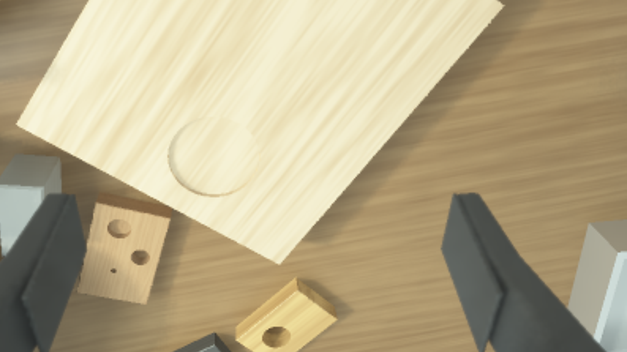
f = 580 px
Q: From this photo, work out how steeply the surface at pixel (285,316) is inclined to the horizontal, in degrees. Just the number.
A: 0
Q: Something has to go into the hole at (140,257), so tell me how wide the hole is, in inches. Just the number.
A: 0.5
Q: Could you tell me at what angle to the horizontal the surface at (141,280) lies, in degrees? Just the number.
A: 0
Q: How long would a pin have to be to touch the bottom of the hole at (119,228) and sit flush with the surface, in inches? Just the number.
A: 0.2
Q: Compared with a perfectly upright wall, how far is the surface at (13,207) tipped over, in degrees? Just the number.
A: 90
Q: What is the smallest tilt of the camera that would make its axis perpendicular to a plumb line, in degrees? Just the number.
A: 59
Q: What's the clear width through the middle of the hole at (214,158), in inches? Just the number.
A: 2.1
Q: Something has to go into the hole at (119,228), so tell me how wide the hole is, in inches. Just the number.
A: 0.6
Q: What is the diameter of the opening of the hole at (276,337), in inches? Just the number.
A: 0.8
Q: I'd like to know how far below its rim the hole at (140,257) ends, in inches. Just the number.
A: 0.3
